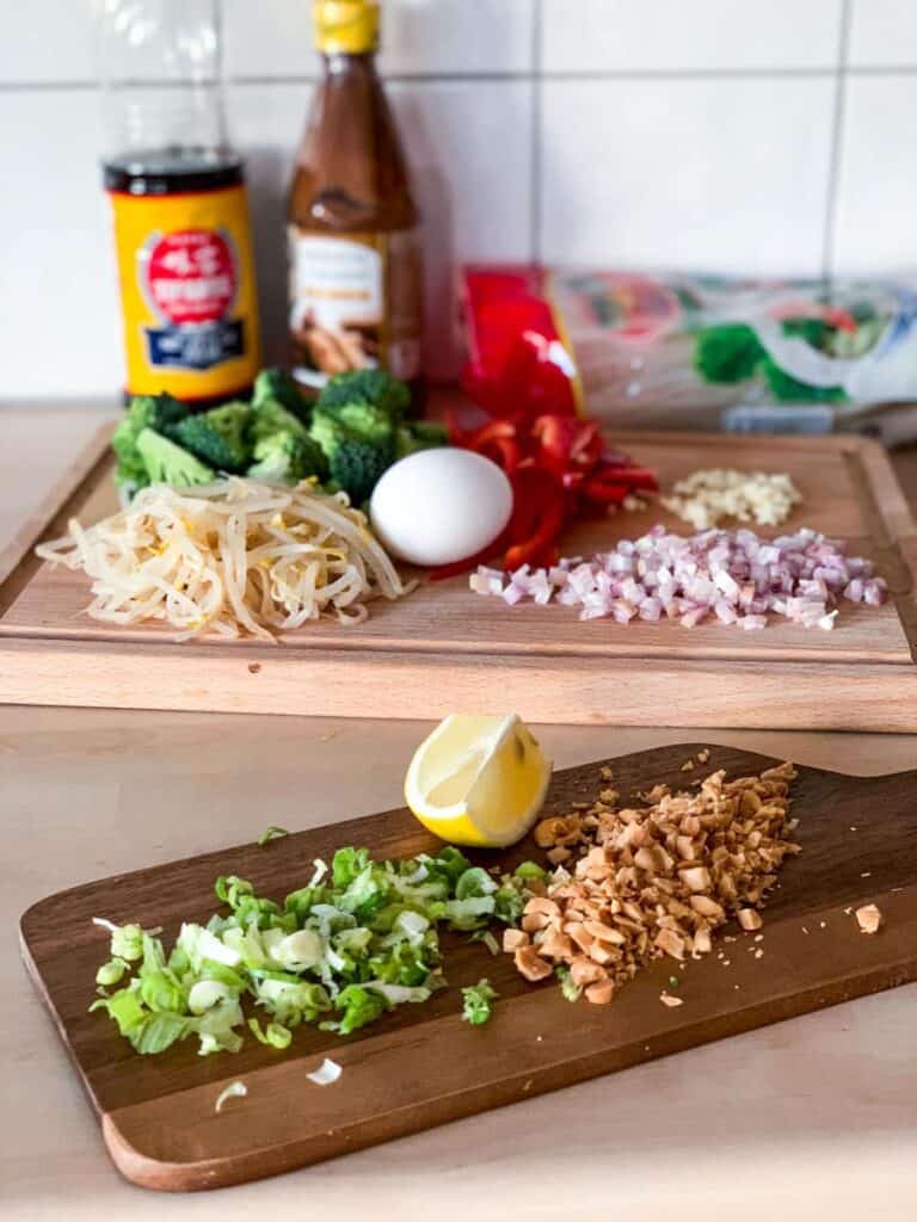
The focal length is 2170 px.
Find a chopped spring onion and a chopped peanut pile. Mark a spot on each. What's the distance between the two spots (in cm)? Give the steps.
Chopped spring onion: pixel (301, 954), depth ≈ 65.7 cm
Chopped peanut pile: pixel (653, 878), depth ≈ 68.5 cm
Offset across the image ≈ 11.1 cm
Depth offset = 68.5 - 65.7 = 2.8 cm
Straight-line distance = sqrt(offset across the image^2 + depth offset^2) = sqrt(11.1^2 + 2.8^2) = 11.4 cm
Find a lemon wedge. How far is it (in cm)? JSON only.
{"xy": [478, 779], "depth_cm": 71.1}
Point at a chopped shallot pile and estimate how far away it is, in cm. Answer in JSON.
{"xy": [701, 578], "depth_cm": 84.7}
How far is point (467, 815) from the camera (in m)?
0.703
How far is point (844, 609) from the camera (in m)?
0.850
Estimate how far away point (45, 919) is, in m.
0.688
